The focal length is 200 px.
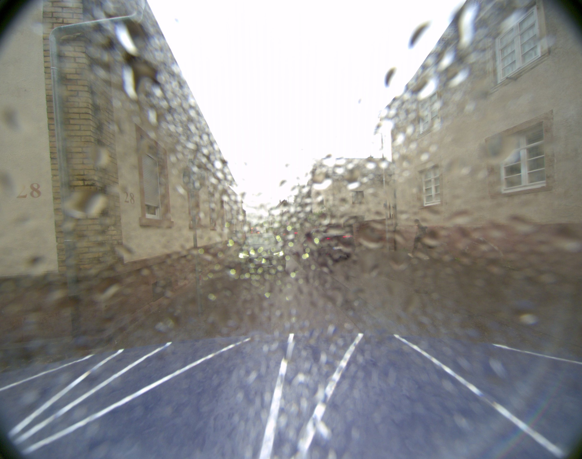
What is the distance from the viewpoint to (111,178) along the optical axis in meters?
3.44

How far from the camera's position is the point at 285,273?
7768 mm

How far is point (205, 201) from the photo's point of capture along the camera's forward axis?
9160 millimetres

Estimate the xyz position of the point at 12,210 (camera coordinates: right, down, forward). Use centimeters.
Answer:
(-375, -28, 274)

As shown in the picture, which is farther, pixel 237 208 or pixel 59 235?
pixel 237 208

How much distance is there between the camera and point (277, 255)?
7422 millimetres

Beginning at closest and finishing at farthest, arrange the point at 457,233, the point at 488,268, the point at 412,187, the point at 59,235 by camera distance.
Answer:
the point at 59,235
the point at 488,268
the point at 457,233
the point at 412,187

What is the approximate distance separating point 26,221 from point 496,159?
32.3 ft

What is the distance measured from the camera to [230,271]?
853cm

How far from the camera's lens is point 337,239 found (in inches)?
318

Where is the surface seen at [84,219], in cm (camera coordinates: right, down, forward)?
(-289, -16, 285)

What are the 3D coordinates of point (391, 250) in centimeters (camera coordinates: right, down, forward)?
(522, 97, 1079)

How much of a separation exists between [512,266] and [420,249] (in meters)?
2.53

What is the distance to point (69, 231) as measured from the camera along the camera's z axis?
281 cm

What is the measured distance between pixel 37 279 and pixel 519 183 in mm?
10326

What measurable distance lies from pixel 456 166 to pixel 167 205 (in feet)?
29.4

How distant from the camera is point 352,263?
27.9 ft

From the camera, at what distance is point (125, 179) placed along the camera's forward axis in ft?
12.5

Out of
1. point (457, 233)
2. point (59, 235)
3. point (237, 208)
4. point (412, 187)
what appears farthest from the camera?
point (237, 208)

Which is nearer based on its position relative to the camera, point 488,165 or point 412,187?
point 488,165

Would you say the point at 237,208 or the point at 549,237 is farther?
the point at 237,208

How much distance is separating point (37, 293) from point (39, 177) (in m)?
1.56

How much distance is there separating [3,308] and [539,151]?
10.4 meters
